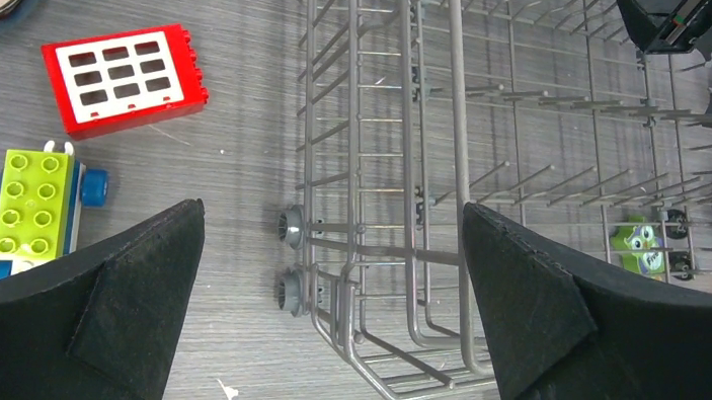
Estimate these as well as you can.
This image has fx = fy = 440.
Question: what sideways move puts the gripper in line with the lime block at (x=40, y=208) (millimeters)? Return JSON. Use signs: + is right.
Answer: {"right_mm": -173}

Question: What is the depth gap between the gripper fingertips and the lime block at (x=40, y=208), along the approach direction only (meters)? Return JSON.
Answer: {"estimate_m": 0.059}

